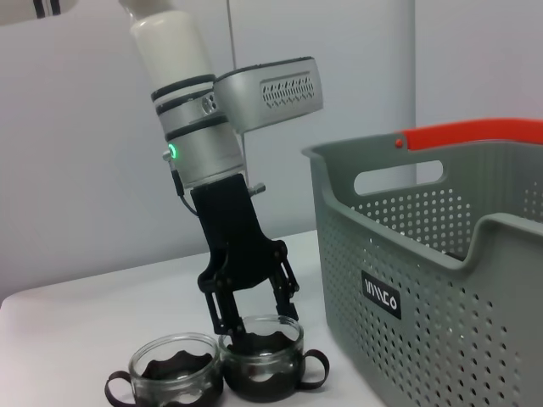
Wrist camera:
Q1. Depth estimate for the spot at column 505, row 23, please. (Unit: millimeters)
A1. Maybe 657 mm.

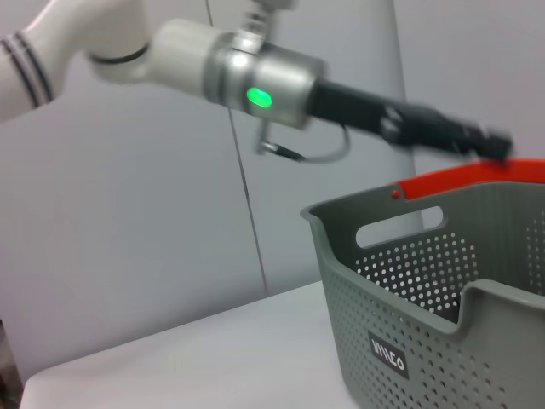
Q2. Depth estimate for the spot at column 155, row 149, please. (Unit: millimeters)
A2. Maybe 802 mm.

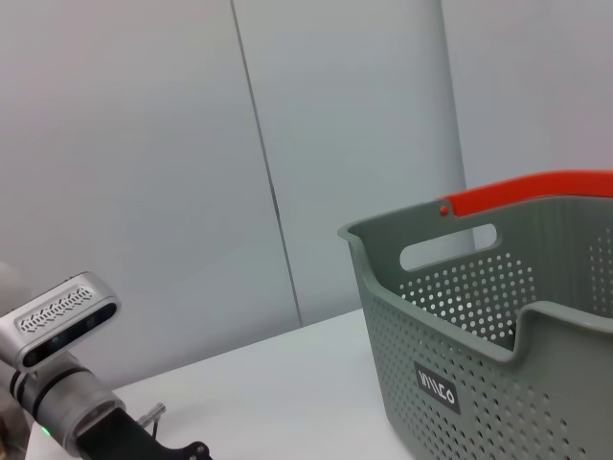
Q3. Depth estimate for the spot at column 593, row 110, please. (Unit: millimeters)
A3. Maybe 625 mm.

